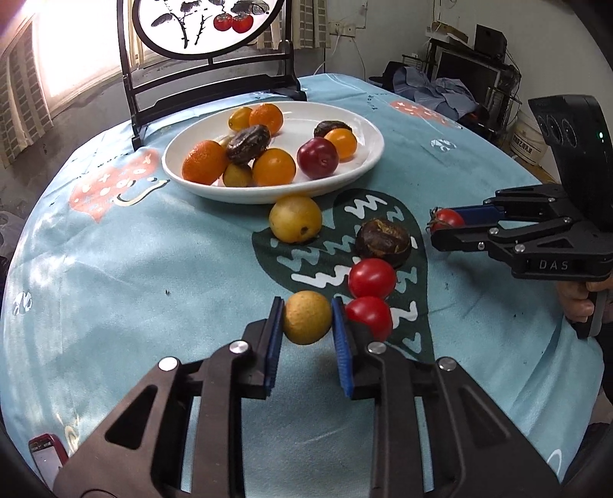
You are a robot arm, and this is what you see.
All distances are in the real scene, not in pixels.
Straight-line distance, pixel 186,196 to pixel 353,187: 17 centimetres.
Pixel 199,273 appears at a camera distance of 16 centimetres.
Pixel 186,196 appears at a camera distance of 21 centimetres.
Pixel 497,281 has a depth from the camera of 16 centimetres.
Pixel 497,281 and pixel 199,273 are 25 centimetres apart.
The distance separating pixel 188,235 and pixel 430,252 is roughly 20 centimetres.
Weighing pixel 353,187 against pixel 430,252 for camera distance, the nearer is pixel 430,252.
Pixel 188,235 lies at roughly 18 centimetres from the camera.
